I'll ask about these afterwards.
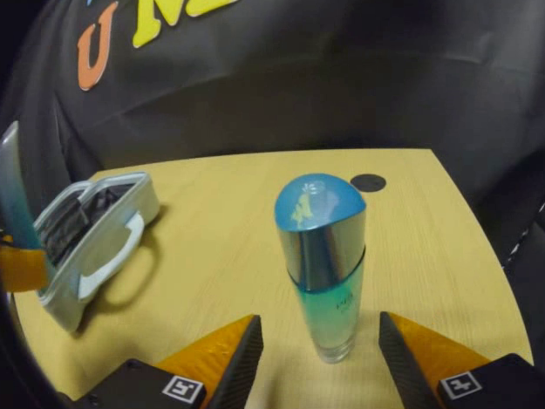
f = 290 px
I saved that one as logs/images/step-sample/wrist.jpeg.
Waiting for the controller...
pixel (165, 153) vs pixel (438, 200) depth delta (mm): 382
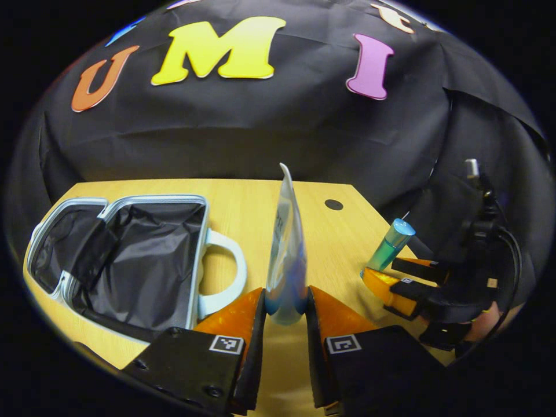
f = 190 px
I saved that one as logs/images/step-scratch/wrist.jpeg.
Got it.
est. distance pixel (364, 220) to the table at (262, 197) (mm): 284
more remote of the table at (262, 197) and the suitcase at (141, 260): table
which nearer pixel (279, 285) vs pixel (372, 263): pixel (279, 285)
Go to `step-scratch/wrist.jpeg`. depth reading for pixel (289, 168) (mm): 559
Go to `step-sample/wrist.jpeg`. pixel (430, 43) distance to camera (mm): 432
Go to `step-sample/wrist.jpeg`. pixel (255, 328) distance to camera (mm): 133
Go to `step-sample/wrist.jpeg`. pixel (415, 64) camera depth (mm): 472
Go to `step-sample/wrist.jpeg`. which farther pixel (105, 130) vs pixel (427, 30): pixel (105, 130)
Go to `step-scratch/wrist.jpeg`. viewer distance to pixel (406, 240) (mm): 205
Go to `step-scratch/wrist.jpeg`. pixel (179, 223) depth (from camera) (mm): 340
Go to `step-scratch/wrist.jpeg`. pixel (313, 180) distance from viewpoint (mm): 602
